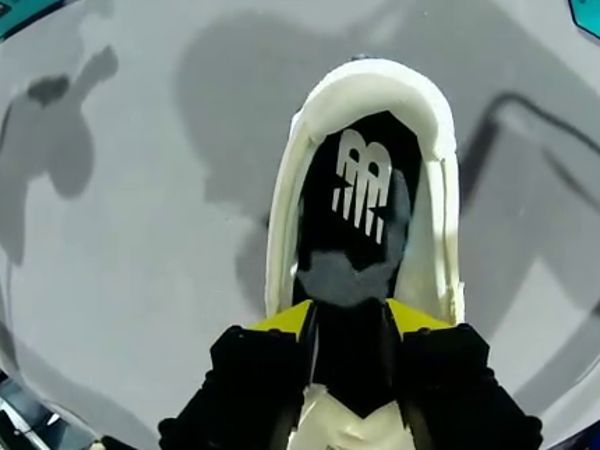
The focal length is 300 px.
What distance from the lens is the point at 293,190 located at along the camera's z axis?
11.2cm

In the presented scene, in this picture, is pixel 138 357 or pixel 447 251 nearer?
pixel 447 251

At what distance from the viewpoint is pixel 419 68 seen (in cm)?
17.4

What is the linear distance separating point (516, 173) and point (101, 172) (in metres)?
0.339

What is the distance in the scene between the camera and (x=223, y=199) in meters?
0.204

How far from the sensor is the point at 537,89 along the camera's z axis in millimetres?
164

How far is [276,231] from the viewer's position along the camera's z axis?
4.62 inches

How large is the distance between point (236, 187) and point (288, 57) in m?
0.097

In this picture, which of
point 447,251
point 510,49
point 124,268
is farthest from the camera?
point 124,268

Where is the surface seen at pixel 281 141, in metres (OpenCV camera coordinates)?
(-0.013, -0.055, 0.193)

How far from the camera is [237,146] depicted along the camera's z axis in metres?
0.196

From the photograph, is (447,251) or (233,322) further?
(233,322)

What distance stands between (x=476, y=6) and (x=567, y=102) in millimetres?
119

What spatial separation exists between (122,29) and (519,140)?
349mm

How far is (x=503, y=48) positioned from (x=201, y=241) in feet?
0.917

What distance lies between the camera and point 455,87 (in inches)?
6.82

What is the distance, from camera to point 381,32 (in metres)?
0.171

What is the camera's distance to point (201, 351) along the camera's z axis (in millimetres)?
232

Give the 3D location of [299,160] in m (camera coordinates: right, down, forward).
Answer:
(-0.001, -0.023, 0.105)

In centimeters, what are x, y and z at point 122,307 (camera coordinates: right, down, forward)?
(-16.7, 7.9, 23.2)

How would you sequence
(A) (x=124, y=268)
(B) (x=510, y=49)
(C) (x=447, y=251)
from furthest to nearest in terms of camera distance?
1. (A) (x=124, y=268)
2. (B) (x=510, y=49)
3. (C) (x=447, y=251)

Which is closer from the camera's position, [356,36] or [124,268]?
[356,36]

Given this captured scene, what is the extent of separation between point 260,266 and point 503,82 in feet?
0.761
